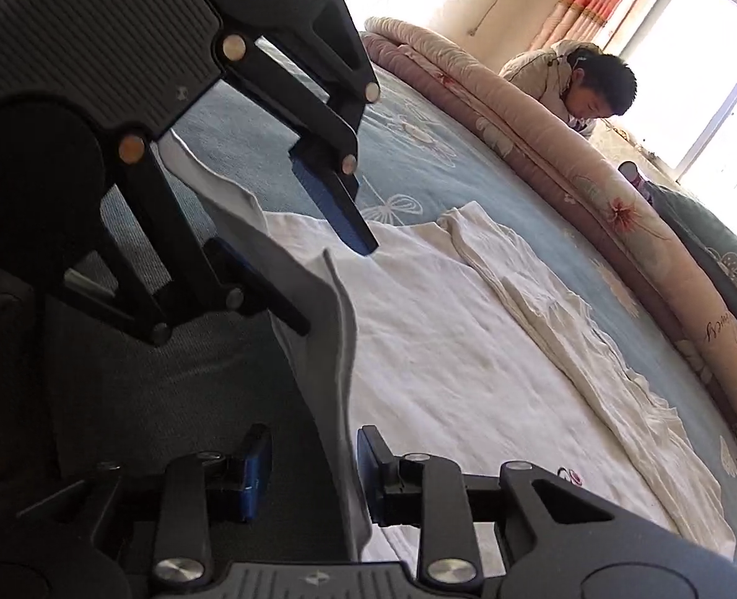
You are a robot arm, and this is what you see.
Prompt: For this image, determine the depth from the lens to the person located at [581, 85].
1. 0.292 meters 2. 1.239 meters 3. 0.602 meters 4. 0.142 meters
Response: 2

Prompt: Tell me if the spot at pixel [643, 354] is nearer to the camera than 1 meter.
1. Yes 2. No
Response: 1

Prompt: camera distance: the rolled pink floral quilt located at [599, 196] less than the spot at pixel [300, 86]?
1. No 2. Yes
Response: 1

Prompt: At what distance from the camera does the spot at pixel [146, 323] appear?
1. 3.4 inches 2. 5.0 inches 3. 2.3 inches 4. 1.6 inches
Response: 2

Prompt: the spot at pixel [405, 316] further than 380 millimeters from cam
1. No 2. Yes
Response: 1

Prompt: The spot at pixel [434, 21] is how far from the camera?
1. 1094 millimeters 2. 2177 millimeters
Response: 2

